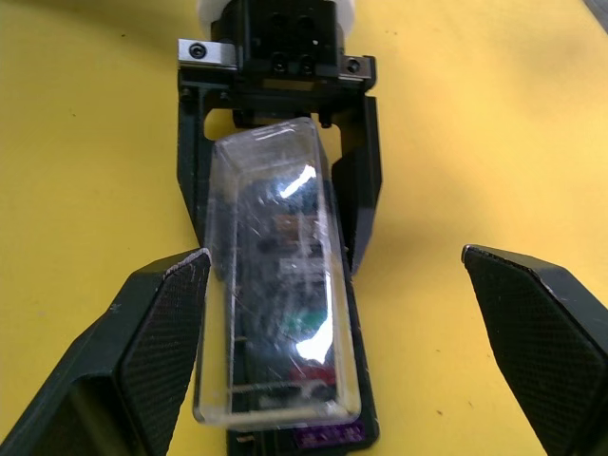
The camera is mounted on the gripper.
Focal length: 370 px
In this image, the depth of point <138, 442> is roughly 6.3 centimeters.
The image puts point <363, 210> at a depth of 14.9 centimeters.
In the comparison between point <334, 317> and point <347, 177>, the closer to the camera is point <334, 317>.
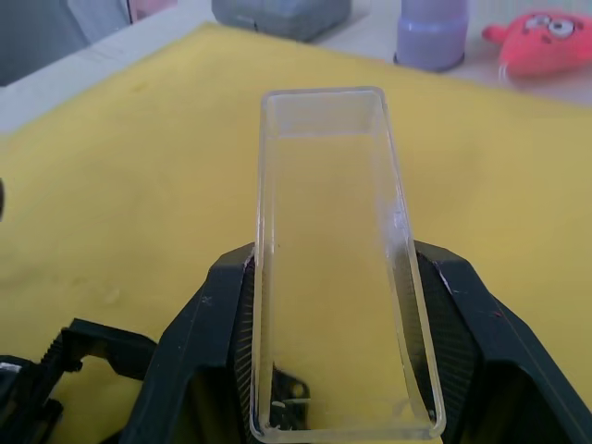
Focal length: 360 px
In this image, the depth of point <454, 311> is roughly 6.5 centimeters.
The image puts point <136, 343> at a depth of 16.9 centimeters.
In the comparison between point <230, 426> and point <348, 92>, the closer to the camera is point <230, 426>.
